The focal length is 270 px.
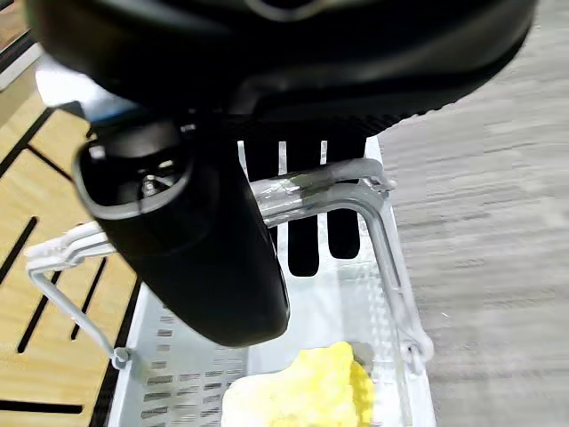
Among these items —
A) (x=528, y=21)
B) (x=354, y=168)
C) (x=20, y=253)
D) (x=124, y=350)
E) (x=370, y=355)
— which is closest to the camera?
(x=528, y=21)

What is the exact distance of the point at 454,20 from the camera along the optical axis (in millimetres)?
42

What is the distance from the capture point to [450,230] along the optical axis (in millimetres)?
660

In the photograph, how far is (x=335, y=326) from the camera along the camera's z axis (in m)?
0.362

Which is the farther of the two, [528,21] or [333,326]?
[333,326]

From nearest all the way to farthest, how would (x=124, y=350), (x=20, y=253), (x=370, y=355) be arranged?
(x=124, y=350) → (x=370, y=355) → (x=20, y=253)

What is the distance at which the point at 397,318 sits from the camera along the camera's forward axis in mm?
148

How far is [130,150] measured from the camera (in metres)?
0.063

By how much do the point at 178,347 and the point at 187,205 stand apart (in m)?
0.282

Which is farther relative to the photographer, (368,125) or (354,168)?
(354,168)

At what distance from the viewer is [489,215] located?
2.144 ft

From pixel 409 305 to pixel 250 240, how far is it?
109 mm

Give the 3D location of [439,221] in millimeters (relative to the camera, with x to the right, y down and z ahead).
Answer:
(398, -1, 683)

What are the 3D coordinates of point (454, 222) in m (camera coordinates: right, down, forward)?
(0.428, 0.001, 0.669)

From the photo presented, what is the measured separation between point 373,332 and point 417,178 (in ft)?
1.919

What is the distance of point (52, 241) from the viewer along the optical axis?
18.4cm

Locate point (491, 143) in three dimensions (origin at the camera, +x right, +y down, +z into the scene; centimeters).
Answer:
(60.4, -22.8, 77.7)

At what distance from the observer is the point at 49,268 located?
0.192 m

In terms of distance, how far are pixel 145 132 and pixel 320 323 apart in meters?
0.358

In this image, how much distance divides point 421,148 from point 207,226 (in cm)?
93.0

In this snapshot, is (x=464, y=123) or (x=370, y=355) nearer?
(x=370, y=355)

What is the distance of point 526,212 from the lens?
2.069 feet

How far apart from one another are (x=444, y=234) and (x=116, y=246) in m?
0.737
